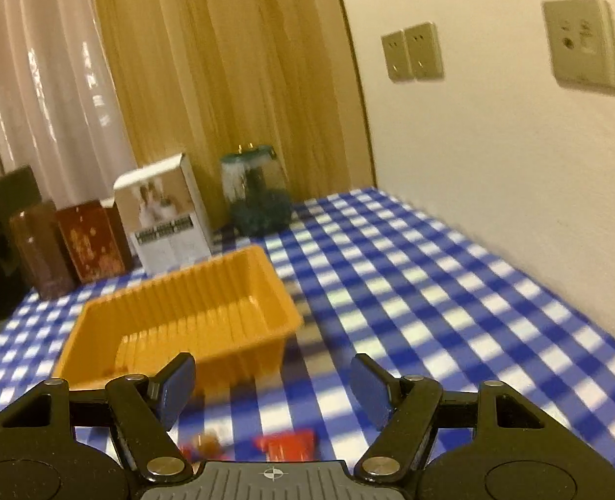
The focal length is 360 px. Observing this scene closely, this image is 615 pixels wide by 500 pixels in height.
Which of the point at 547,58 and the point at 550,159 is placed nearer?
the point at 547,58

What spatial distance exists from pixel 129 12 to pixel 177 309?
604 millimetres

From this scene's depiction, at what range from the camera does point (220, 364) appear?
1.089 ft

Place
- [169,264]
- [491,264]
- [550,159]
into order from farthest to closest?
[169,264], [491,264], [550,159]

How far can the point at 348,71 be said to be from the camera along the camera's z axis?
0.74m

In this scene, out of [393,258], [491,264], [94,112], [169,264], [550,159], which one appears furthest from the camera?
[94,112]

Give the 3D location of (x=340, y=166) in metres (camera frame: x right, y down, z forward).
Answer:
(0.076, -0.191, 0.824)

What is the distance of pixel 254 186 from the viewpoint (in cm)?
66.7

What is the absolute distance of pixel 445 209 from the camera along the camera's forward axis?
1.988ft

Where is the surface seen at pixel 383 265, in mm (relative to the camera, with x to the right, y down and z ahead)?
(112, 21, 529)

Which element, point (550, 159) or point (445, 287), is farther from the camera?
point (445, 287)

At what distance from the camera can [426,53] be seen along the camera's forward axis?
49.5cm

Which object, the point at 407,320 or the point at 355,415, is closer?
the point at 355,415

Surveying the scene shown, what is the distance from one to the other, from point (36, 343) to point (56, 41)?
4.656ft

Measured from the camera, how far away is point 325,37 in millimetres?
703

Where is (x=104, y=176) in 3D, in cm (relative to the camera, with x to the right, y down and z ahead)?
(-91.1, -34.8, 146.4)

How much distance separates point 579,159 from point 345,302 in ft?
1.09

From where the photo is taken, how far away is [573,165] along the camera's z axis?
31.0cm

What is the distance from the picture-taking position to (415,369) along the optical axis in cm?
33.4

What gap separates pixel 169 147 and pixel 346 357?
0.56 meters

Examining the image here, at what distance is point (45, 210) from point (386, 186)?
28.82 inches

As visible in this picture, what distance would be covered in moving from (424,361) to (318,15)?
0.71 metres

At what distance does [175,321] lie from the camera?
19.09 inches
